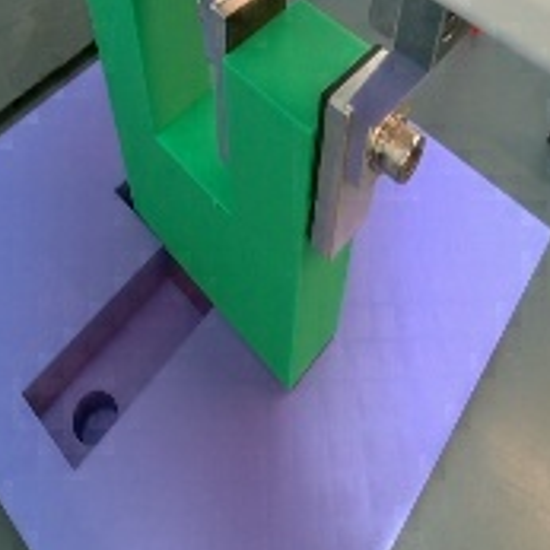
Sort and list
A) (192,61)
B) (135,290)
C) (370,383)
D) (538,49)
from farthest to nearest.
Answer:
(135,290)
(370,383)
(192,61)
(538,49)

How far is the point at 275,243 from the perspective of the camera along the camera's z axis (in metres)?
0.152

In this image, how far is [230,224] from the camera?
0.549 ft

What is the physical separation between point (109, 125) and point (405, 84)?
7.31 inches

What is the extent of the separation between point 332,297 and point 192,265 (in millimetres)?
62

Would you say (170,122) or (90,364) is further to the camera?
(90,364)

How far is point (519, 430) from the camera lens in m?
0.255

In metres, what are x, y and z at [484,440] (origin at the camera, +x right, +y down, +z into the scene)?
(0.105, 0.062, 0.252)

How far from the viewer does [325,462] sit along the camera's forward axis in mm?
186

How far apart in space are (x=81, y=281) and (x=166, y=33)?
0.300 ft

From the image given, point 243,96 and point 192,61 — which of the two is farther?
point 192,61

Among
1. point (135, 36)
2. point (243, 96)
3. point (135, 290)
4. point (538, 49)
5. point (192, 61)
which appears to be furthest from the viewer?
point (135, 290)

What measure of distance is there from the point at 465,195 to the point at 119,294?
0.169 metres

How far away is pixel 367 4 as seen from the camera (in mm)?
406

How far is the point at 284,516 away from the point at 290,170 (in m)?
0.097

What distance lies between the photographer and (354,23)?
39.4 centimetres

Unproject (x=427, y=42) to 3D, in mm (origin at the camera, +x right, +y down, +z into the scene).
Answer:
(30, -35, 100)

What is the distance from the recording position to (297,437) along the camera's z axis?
0.190 metres

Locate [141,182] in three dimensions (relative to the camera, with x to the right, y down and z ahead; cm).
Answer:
(-5.7, -3.0, 21.2)

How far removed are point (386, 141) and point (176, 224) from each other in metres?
0.108

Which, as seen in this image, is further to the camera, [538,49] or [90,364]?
[90,364]

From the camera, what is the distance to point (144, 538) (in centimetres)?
17.0

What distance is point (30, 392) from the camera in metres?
0.193
